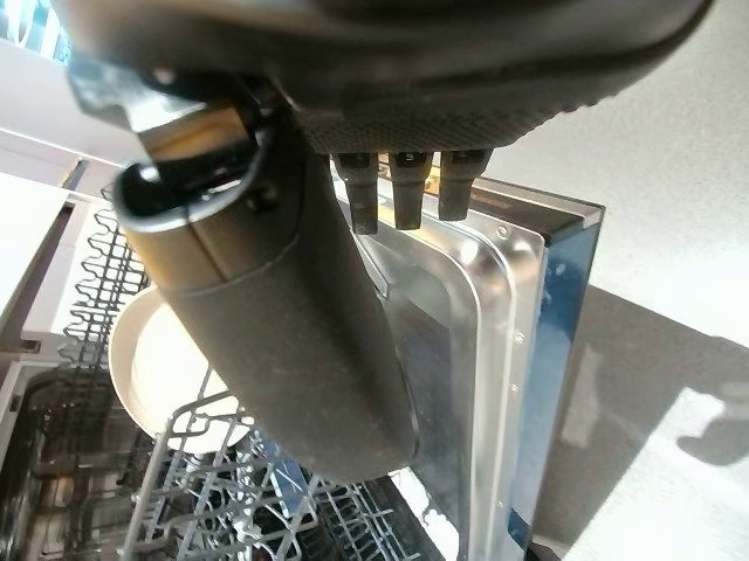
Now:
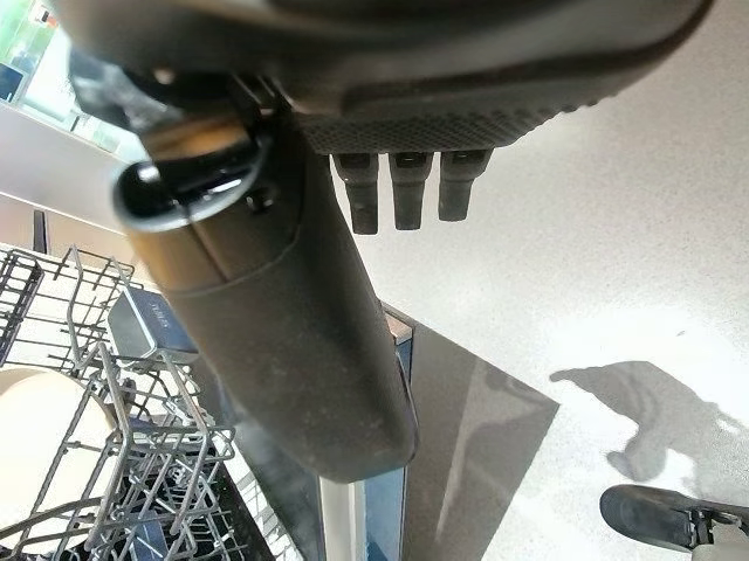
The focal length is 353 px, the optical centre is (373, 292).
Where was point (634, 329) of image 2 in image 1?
out of view
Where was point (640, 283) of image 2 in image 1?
out of view
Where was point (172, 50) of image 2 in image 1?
on the gripper
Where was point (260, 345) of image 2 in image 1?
on the gripper
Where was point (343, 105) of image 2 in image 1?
on the gripper
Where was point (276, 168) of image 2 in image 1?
on the gripper
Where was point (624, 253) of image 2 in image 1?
out of view
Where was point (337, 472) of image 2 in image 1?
on the gripper
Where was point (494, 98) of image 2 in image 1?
on the gripper
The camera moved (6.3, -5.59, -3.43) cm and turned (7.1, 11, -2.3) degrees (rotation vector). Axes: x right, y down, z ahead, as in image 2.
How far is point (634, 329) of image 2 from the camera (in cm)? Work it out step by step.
In image 1: out of view, so can't triangulate
Estimated depth ~ 55.0 cm
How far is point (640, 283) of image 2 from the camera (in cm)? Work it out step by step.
In image 1: out of view, so can't triangulate
Estimated depth ~ 55.4 cm
